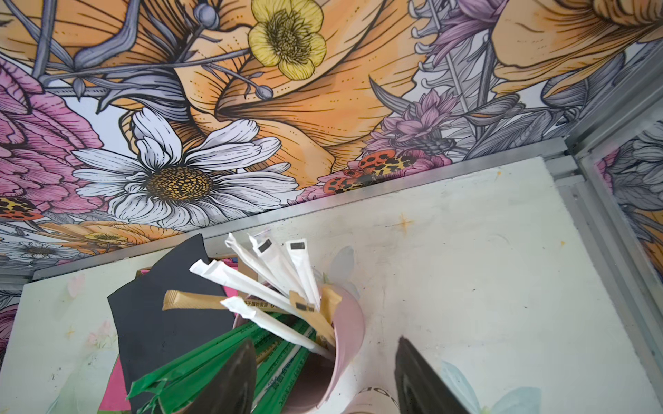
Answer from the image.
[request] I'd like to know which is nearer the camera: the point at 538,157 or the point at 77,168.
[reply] The point at 77,168.
